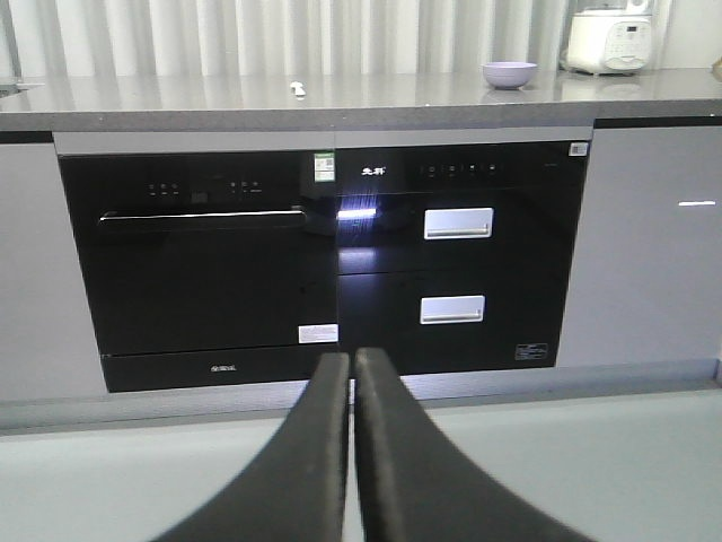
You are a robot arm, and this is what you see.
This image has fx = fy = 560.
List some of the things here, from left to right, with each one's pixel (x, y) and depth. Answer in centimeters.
black built-in oven: [200, 269]; 130.9 cm
lavender bowl: [500, 75]; 137.6 cm
white rice cooker: [605, 37]; 159.8 cm

